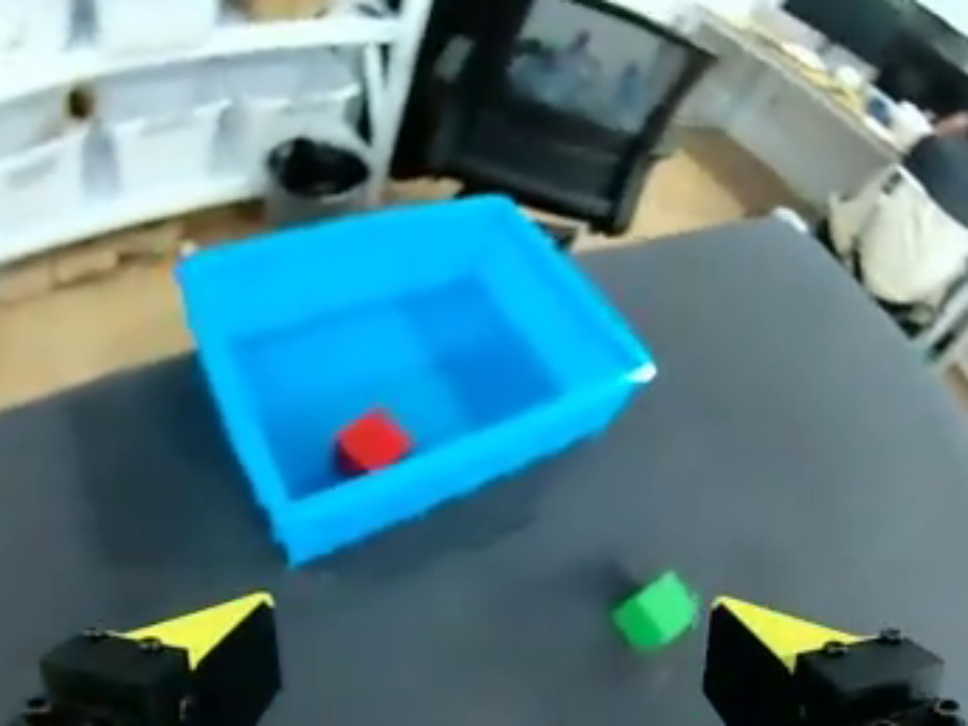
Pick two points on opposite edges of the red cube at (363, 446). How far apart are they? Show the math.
Physical size ≈ 3.7 cm
Edges: (339, 459), (401, 427)
Size in pixels = sqrt((401 - 339)^2 + (459 - 427)^2) = 70 px
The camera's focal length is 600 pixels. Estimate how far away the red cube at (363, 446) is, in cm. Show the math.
Distance = focal length * physical size / size in pixels = 600 * 3.7 / 70 = 31.7 cm
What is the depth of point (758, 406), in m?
0.459
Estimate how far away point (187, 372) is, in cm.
32.7
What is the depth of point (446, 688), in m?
0.260
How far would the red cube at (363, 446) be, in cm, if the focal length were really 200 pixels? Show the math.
Distance = focal length * physical size / size in pixels = 200 * 3.7 / 70 = 10.6 cm
